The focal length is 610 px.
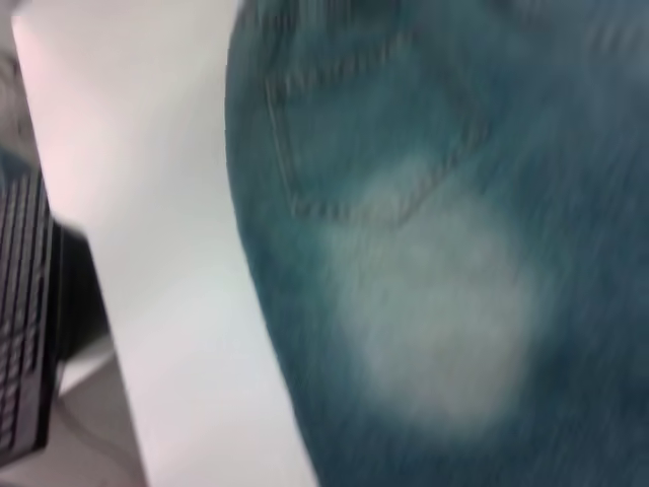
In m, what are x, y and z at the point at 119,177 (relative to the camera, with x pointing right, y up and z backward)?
(-0.157, 0.051, -0.458)

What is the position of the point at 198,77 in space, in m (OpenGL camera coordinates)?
(-0.103, 0.129, -0.477)

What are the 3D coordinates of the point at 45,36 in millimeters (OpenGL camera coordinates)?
(-295, 216, -639)

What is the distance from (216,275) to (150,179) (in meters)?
0.12

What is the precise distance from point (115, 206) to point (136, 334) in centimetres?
11.6

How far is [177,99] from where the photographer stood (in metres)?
0.47

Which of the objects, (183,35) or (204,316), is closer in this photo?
(204,316)

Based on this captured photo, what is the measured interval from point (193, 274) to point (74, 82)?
0.946ft

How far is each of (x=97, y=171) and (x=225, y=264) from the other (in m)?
0.17

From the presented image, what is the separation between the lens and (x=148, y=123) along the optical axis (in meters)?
0.48

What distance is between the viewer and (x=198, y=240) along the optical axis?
1.272ft

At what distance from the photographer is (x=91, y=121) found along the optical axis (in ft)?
1.69

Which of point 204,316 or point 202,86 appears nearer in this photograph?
point 204,316

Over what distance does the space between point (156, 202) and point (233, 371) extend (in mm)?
155

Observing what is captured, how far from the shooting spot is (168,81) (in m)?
0.49

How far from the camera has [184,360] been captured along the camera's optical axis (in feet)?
1.13

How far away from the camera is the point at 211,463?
302mm

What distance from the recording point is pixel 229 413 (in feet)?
1.02

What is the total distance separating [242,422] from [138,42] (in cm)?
37.9

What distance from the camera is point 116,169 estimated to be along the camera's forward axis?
1.523 ft
